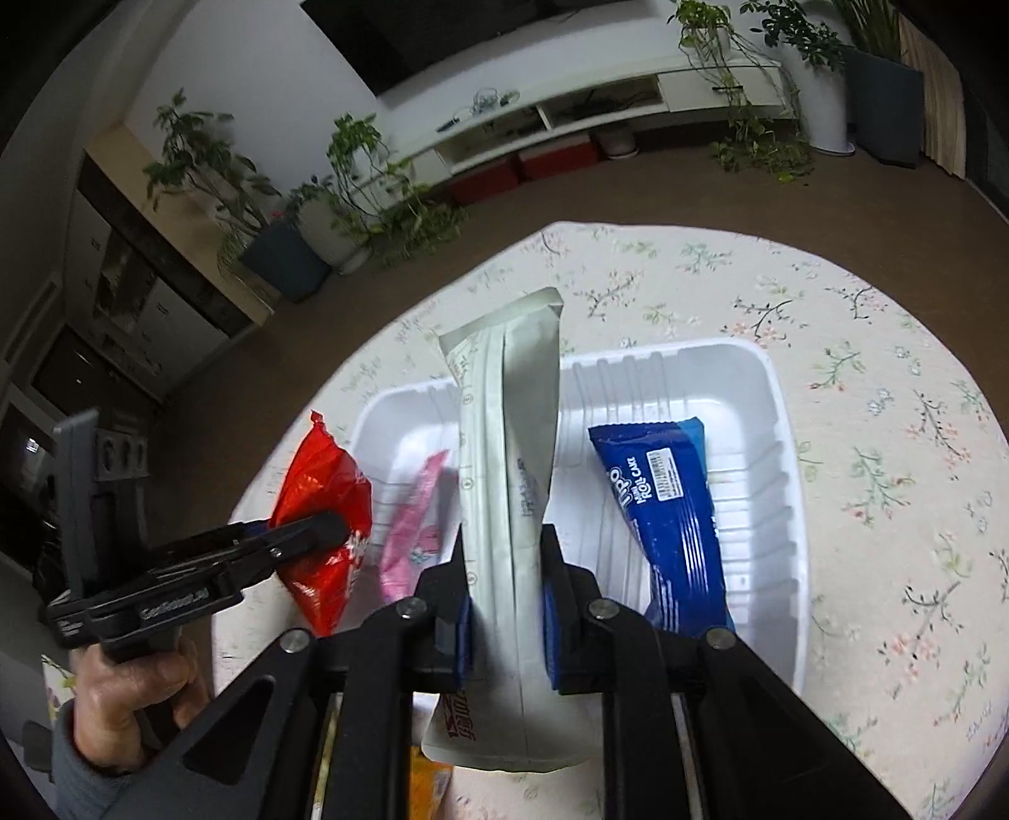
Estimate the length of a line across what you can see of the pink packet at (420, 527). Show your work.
True size: about 2.8 cm
Opposite edges: (393, 520), (438, 533)
Apparent size = sqrt((438 - 393)^2 + (533 - 520)^2) = 47 px
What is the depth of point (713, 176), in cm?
103.6
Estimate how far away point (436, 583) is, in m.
0.089
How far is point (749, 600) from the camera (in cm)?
13.9
